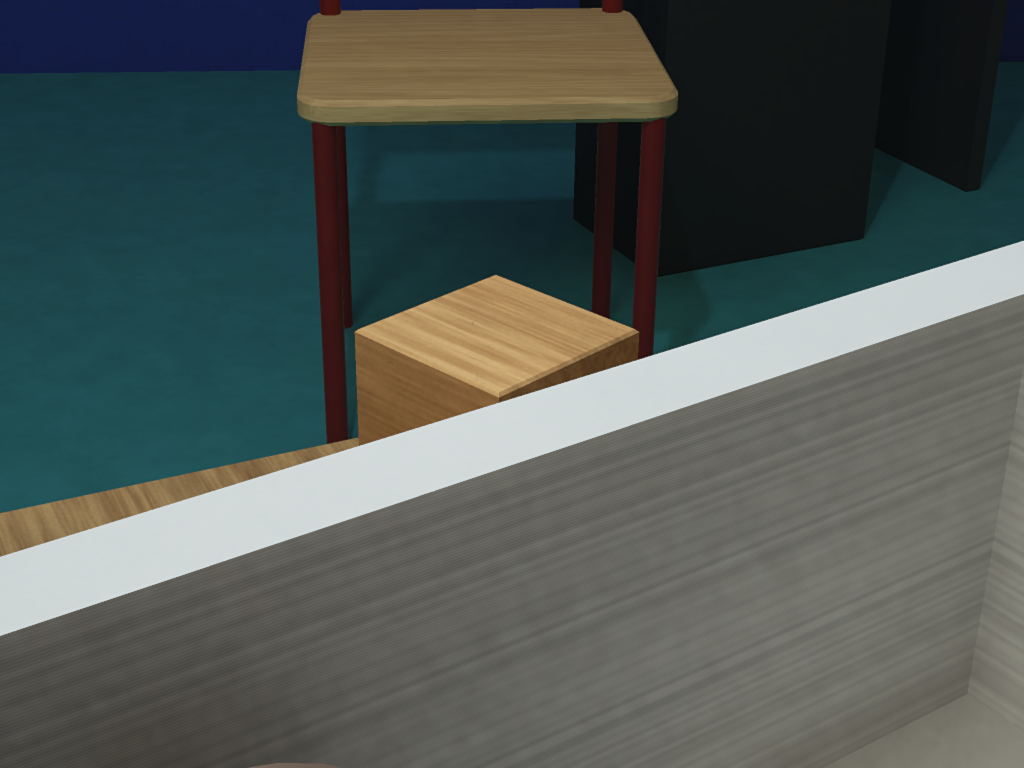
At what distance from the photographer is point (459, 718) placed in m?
0.20

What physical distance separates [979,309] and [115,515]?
0.17 meters

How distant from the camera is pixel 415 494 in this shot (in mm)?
179

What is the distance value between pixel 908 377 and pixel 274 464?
15.4 centimetres

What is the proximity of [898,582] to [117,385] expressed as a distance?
2.04m

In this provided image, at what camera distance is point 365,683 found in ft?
0.61

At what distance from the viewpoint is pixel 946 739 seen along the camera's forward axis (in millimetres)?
253

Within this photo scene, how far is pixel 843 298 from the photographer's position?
228 millimetres

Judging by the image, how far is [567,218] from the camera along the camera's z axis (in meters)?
2.76

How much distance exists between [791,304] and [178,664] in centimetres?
233.4

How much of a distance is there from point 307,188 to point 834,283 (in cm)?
96.0

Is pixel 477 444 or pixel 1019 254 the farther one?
pixel 1019 254

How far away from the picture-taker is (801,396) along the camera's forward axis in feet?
0.69

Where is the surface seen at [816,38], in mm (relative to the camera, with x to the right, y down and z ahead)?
(467, -530, 2476)

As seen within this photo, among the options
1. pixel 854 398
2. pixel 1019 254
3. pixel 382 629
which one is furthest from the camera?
pixel 1019 254

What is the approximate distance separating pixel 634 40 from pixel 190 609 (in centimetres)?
195.1

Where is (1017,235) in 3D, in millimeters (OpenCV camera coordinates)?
(850, -250, 2715)

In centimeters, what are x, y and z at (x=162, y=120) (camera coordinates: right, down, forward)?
(-69.8, -52.6, 322.4)

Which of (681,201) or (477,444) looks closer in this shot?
(477,444)

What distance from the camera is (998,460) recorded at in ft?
0.80

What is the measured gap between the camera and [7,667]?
15.6cm

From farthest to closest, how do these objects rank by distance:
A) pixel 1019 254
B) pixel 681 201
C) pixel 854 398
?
pixel 681 201
pixel 1019 254
pixel 854 398
